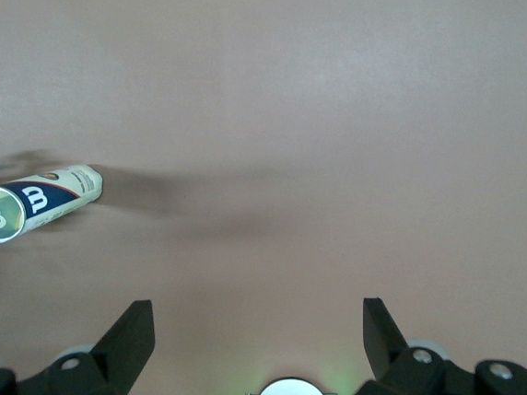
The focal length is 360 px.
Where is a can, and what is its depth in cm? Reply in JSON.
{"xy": [20, 205], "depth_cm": 45.8}
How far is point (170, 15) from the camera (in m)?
0.607
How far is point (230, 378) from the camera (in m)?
0.726
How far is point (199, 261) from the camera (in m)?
0.683
